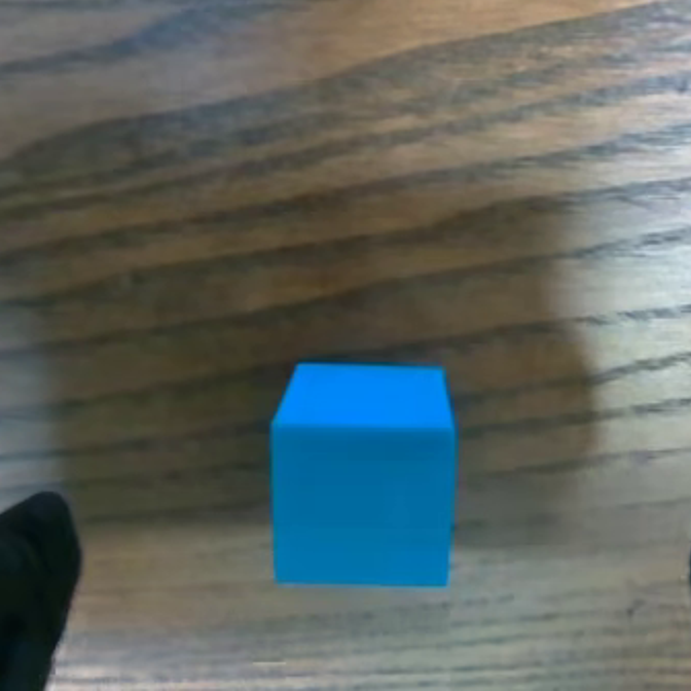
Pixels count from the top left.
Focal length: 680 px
### Planning a pinch grasp on the blue cube @ (360,474): how wide is it?
A) 46 millimeters
B) 26 millimeters
B

### what depth is the blue cube @ (360,474) at
A) 287 millimeters
B) 502 millimeters
C) 164 millimeters
D) 94 millimeters
D

